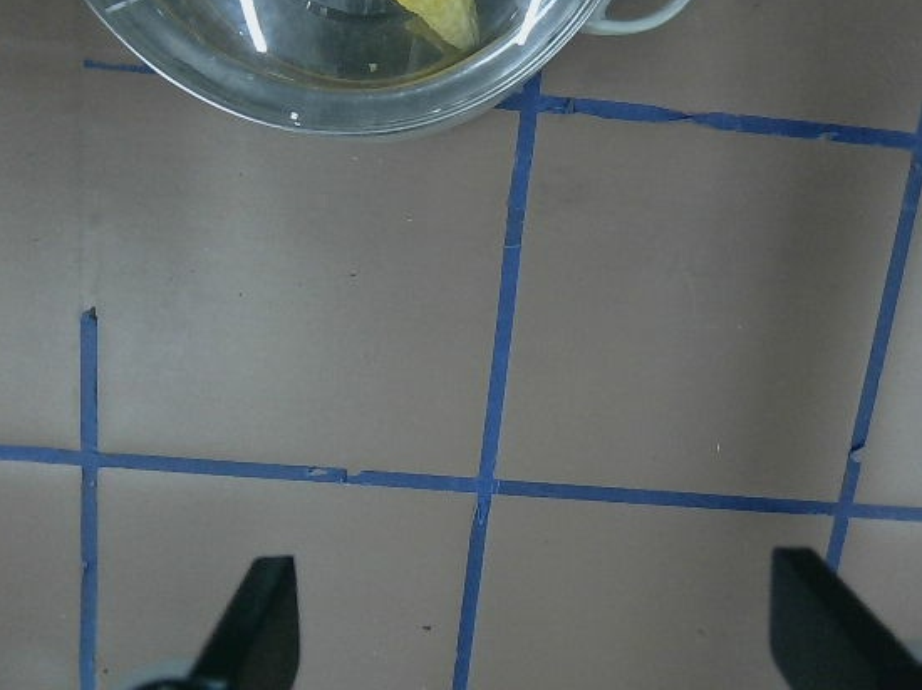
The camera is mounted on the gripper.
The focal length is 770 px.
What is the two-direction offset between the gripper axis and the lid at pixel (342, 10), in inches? Left by 3.1 inches and up by 7.1 inches.
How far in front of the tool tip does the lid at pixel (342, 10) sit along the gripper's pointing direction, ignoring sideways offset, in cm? About 26.0 centimetres.
